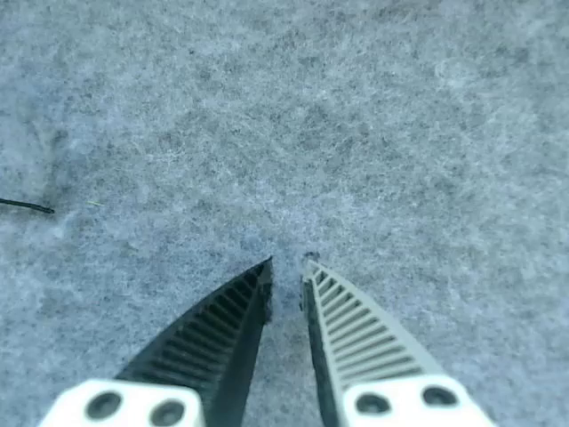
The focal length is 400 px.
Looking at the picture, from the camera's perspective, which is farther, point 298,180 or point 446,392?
point 298,180

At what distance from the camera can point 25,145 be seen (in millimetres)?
147

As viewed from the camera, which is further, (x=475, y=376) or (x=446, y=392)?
(x=475, y=376)

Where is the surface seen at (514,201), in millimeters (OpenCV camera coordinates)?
(72, -3, 127)

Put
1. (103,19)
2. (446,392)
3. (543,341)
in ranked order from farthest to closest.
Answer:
(103,19), (543,341), (446,392)

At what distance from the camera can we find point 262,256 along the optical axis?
0.443 ft

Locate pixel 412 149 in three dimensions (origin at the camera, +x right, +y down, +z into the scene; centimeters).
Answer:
(4.2, -2.0, 13.1)

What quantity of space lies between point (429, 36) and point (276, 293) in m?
0.099

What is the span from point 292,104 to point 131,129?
0.058m

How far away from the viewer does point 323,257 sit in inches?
5.23

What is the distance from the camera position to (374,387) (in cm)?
7.6

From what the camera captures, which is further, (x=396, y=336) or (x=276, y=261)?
(x=276, y=261)

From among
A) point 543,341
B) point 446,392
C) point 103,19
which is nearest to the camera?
point 446,392

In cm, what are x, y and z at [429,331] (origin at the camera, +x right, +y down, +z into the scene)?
(4.6, 3.8, 12.8)

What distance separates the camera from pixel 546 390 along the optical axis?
0.405ft

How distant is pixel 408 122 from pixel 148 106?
89 millimetres

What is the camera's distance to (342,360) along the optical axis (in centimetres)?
8.9

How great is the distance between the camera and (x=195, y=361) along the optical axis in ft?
0.289

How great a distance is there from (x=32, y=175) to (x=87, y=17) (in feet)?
0.200

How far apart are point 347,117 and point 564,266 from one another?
3.24 inches

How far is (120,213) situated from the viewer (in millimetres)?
141

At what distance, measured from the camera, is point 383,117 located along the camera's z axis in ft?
0.436

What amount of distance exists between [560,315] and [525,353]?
0.016m
